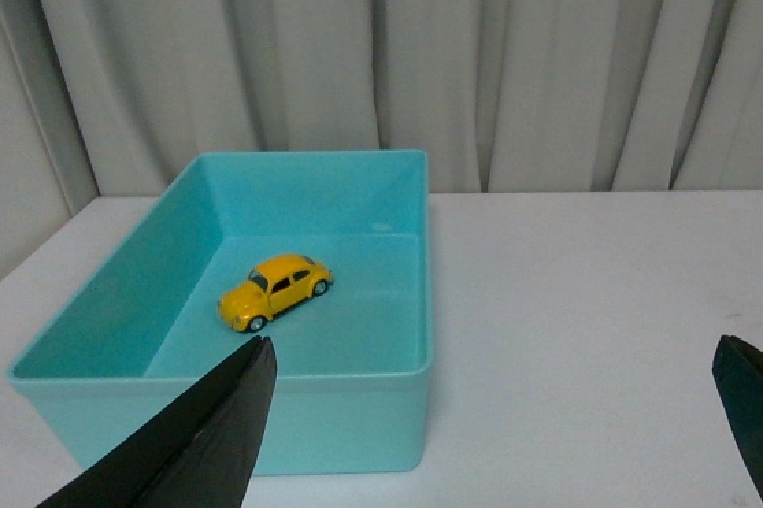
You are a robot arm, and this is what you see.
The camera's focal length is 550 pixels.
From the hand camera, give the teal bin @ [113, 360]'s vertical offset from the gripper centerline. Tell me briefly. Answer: Just 215 mm down.
